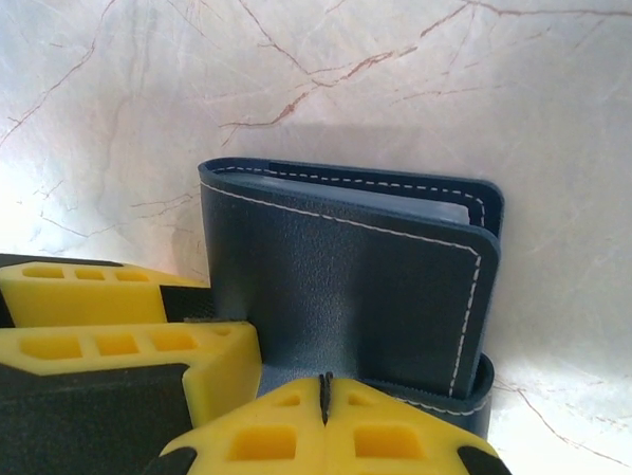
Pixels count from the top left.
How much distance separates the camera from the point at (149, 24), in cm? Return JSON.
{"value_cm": 11.6}
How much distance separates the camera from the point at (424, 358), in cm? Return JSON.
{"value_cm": 8.7}
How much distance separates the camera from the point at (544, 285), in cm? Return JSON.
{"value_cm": 8.9}
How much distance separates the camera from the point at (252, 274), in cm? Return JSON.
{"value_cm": 10.3}
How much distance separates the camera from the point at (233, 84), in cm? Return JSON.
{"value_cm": 11.0}
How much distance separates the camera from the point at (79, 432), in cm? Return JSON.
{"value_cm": 7.0}
